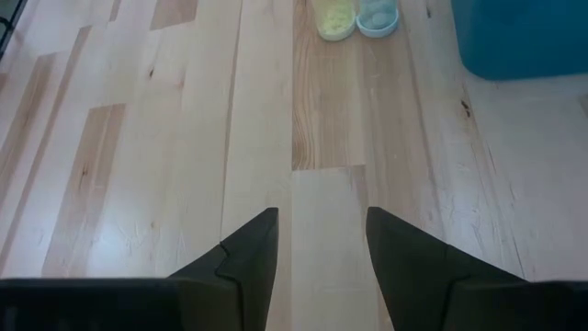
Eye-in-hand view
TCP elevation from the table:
57 mm
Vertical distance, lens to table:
164 mm
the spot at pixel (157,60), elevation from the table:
0 mm
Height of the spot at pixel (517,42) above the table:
32 mm
